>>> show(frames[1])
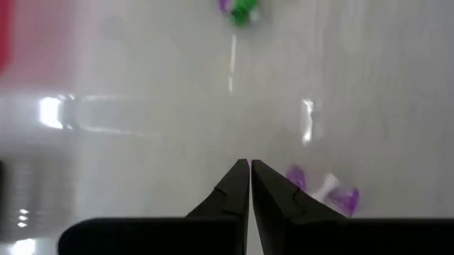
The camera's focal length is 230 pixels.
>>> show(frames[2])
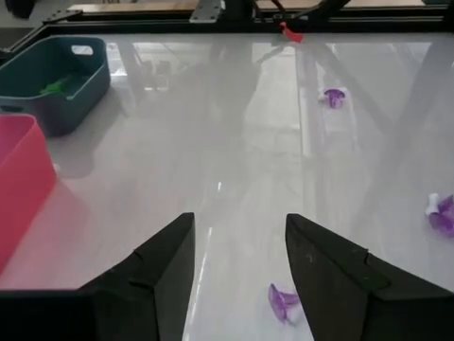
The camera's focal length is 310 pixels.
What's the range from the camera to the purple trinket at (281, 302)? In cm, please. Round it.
21

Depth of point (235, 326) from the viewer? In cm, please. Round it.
20

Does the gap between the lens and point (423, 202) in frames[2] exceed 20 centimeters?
Yes.

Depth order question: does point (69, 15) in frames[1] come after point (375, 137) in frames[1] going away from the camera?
Yes.

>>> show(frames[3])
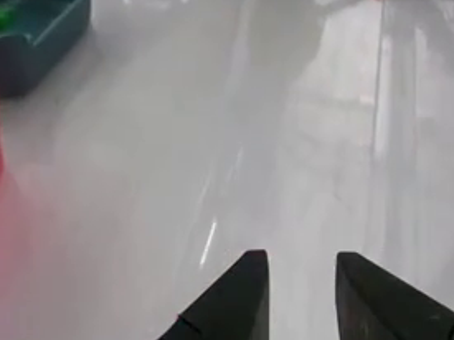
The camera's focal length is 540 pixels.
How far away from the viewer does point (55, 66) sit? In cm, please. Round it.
45

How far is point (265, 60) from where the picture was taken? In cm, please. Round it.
46

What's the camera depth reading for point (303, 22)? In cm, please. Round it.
51

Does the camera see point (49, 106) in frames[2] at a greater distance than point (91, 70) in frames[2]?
No.

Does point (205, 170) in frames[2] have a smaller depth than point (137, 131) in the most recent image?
Yes.

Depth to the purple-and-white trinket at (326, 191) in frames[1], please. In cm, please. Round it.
17

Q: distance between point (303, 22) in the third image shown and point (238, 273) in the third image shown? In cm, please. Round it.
45

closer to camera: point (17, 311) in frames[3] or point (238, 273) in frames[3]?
point (238, 273) in frames[3]

